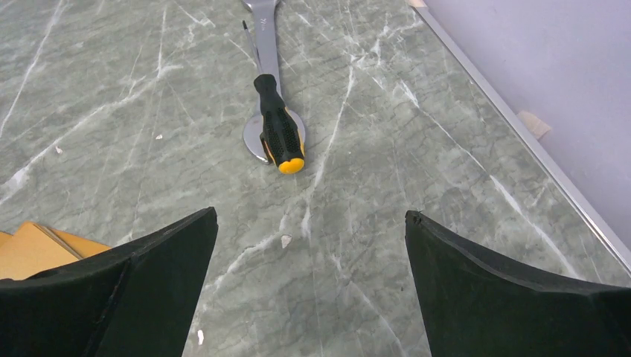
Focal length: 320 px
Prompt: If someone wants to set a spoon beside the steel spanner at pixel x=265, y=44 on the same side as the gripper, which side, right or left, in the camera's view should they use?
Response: Right

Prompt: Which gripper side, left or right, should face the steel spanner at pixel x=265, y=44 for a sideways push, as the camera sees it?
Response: Left

